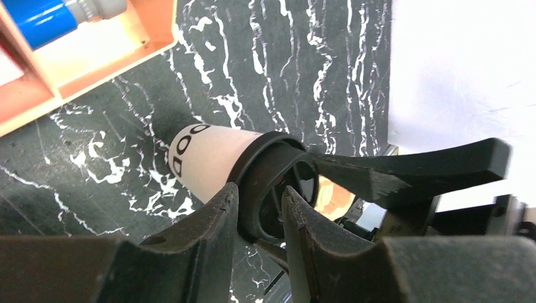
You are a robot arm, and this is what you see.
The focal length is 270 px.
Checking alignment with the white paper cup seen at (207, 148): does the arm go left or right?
left

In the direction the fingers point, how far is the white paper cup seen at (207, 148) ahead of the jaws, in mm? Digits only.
53

